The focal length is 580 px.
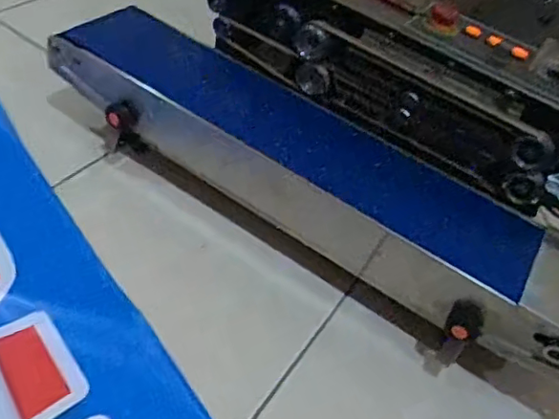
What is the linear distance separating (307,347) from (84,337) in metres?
0.248

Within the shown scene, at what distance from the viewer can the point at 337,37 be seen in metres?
0.755

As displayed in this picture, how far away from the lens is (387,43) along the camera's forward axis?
29.67 inches

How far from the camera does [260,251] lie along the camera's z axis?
2.507 ft

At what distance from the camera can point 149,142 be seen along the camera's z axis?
2.642ft

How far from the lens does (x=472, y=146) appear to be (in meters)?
0.725

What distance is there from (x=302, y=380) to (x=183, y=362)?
16.2 centimetres

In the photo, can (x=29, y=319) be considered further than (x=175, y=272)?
No

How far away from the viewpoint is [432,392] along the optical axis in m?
0.670

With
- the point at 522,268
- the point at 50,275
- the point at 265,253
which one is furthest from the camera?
the point at 265,253

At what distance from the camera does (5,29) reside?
1.048 metres

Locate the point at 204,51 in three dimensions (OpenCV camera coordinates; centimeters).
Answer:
(-11.2, -23.5, 85.7)

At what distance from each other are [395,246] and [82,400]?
37.2cm

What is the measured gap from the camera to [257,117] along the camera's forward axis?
0.827 meters

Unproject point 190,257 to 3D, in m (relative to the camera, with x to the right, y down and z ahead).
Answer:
(-0.117, 0.063, 0.768)

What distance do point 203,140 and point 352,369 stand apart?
339 millimetres

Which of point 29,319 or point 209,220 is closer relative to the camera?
point 29,319

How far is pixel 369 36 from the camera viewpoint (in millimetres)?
747

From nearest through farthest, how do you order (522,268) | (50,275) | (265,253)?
1. (522,268)
2. (50,275)
3. (265,253)

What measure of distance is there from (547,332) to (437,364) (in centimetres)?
14.5

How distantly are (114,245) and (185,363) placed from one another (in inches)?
7.95

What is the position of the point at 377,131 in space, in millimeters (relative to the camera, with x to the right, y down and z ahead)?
(134, -106, 782)

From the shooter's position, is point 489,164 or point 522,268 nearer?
point 522,268
